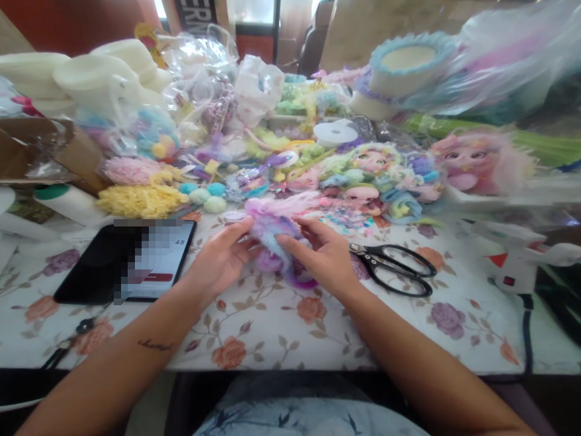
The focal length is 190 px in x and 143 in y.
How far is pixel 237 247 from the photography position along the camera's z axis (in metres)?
0.260

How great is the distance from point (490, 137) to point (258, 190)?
38.3 centimetres

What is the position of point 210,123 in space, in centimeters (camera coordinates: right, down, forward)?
(-18.2, -28.7, 41.8)

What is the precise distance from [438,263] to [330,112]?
482mm

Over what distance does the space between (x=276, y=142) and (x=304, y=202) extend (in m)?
0.256

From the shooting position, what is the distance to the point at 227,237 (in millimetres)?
202

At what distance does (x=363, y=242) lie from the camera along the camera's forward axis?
33.7cm

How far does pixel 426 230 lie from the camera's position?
1.250 ft

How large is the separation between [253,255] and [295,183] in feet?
0.639

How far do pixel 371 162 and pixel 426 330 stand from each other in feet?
1.114

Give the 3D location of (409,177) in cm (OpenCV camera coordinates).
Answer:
(19.2, -8.8, 33.3)

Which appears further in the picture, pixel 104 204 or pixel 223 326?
pixel 104 204

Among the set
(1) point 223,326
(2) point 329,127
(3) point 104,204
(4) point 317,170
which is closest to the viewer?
(1) point 223,326

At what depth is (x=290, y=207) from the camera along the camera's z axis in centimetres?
20.9

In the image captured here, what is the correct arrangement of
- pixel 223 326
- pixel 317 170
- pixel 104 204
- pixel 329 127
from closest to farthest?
pixel 223 326 < pixel 104 204 < pixel 317 170 < pixel 329 127

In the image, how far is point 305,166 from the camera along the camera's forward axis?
0.375 m

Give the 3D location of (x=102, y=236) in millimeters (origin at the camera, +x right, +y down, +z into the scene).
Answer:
(-295, 39, 267)

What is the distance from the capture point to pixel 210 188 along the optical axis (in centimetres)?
33.2

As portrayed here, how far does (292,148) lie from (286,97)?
0.961 ft

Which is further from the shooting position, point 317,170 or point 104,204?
point 317,170

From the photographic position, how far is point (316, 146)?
1.278 feet

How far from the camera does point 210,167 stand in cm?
36.3
